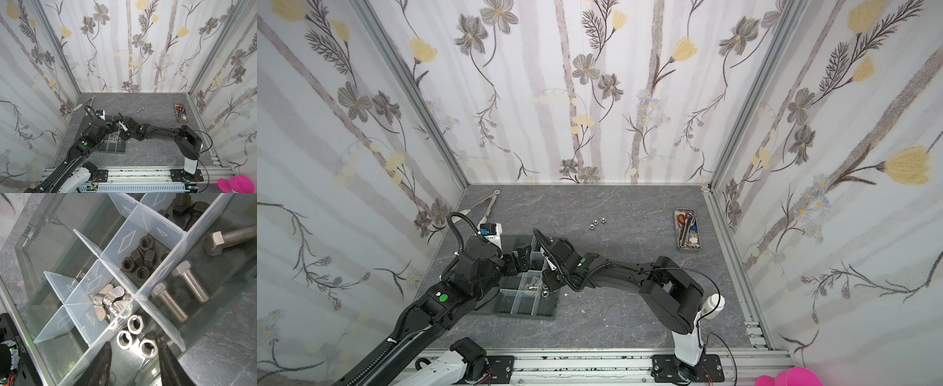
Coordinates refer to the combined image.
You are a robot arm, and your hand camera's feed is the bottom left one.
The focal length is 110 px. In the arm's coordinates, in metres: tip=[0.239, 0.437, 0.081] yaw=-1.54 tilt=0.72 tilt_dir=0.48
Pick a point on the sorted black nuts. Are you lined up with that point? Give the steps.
Sorted black nuts: at (140, 260)
Where the gripper would land if lowered vertically: (149, 330)
Error right in the image ≈ -0.006 m
Error up in the image ≈ 0.092 m
Image right, in the arm's axes = (cos(yaw), sin(yaw)) = (cos(-1.54), sin(-1.54)) = (0.031, -1.000)
Image up, in the arm's axes = (-sin(yaw), cos(yaw)) = (1.000, 0.031)
Move = error right · image right + error up · image up = -0.006 · (0.031, -1.000) + 0.092 · (1.000, 0.031) = (0.092, 0.009) m
Goal = tip + move = (0.239, 0.437) + (0.092, 0.009) = (0.331, 0.446) m
Distance to move = √(0.092² + 0.009²) = 0.092 m
Lined up (within 0.02 m)? 0.092 ≥ 0.02, so no
